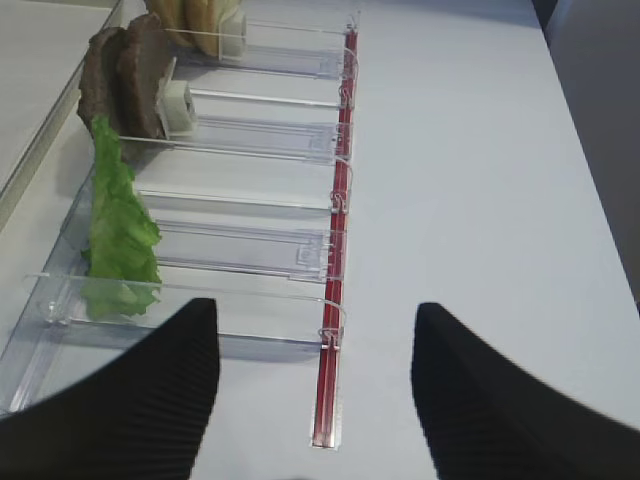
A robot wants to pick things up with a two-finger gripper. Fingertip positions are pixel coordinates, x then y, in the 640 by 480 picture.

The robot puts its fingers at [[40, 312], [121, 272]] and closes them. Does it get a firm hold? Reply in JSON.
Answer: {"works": false, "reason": "finger_hits_object"}

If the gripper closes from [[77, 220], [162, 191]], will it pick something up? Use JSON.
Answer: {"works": true}

